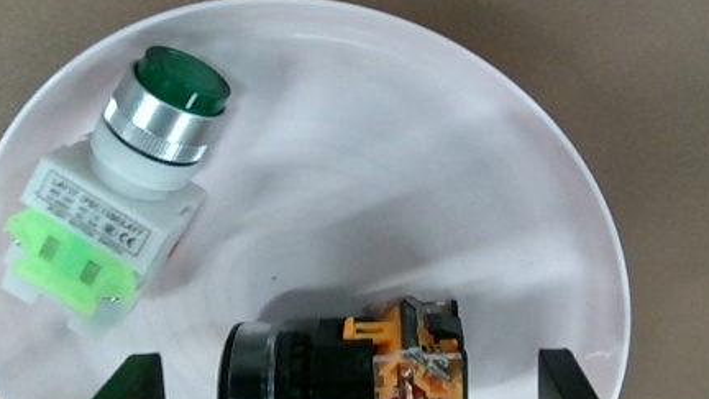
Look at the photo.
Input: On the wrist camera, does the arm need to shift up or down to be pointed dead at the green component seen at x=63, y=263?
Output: up
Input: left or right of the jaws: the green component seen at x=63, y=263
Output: left
